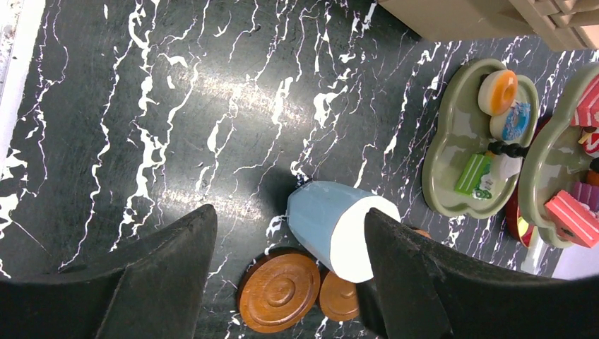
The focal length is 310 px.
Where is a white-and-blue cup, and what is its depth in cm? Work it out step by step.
Location: (329, 206)
Endpoints: (320, 260), (354, 188)
Size in pixels = √((354 − 320)² + (260 − 188)²) = 80 px
True size ≈ 7.6 cm
Distance from the camera = focal length × true size / size in pixels = 310 × 7.6 / 80 = 29.4 cm
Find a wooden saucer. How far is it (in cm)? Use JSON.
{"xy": [280, 285], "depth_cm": 37.9}
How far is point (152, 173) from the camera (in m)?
0.28
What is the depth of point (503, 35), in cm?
30.7
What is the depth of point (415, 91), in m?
0.41
